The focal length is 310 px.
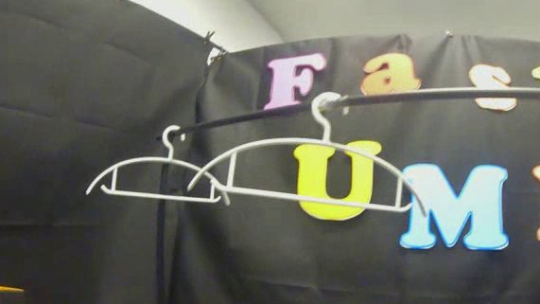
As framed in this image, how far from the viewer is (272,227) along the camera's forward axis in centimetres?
93.9

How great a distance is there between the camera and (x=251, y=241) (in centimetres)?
95.9

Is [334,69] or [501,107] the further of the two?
[334,69]

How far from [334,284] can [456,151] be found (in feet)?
2.041

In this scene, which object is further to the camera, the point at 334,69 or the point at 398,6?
the point at 398,6

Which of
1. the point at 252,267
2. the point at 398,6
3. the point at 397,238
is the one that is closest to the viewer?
the point at 397,238

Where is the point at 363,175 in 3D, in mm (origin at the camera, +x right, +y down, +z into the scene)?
(308, 83, 960)

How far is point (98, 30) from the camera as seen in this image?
3.248ft

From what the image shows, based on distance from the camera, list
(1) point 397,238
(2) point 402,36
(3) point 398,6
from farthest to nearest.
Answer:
1. (3) point 398,6
2. (2) point 402,36
3. (1) point 397,238

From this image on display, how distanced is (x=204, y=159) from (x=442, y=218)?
0.923 meters

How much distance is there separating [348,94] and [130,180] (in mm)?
889

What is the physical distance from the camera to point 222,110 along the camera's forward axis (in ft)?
4.372

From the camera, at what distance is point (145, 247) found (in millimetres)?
962

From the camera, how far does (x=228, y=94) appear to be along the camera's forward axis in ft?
4.524

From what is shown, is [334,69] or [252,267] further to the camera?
[334,69]

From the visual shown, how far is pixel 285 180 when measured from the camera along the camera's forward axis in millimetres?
1079

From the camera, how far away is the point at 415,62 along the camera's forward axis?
1060 millimetres

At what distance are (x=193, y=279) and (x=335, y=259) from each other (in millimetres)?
547

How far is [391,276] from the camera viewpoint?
2.414 feet

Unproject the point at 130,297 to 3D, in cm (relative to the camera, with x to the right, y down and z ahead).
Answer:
(-51.2, 53.5, 86.0)

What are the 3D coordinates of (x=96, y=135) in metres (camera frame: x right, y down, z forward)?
(-0.608, -0.094, 0.946)

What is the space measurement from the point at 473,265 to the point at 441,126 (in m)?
0.527

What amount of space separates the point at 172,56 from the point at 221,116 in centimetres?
43.0
